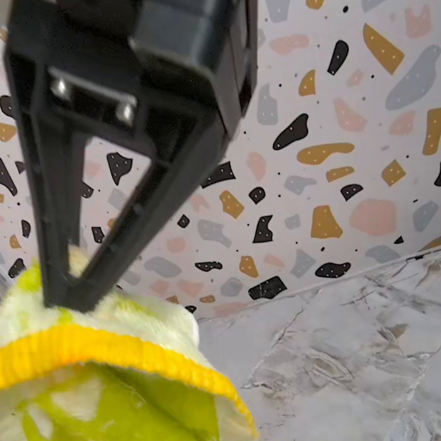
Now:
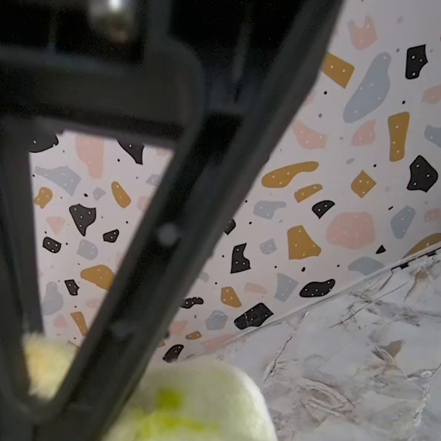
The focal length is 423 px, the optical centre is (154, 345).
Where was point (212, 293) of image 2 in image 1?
[232, 260]
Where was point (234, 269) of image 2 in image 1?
[256, 239]
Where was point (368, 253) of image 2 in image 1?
[387, 242]
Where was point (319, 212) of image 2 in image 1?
[346, 195]
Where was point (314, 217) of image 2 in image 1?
[341, 199]
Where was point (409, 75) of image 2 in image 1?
out of view
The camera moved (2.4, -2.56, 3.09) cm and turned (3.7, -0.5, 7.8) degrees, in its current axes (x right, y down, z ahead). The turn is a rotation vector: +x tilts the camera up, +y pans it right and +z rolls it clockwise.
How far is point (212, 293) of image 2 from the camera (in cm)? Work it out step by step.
Match in image 1: (232, 260)
Lens distortion: small, but non-square pixels can throw off triangulation
Depth ≈ 64.2 cm
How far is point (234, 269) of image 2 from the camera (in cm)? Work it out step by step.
Match in image 1: (256, 239)
Lens distortion: small, but non-square pixels can throw off triangulation
Depth ≈ 61.5 cm
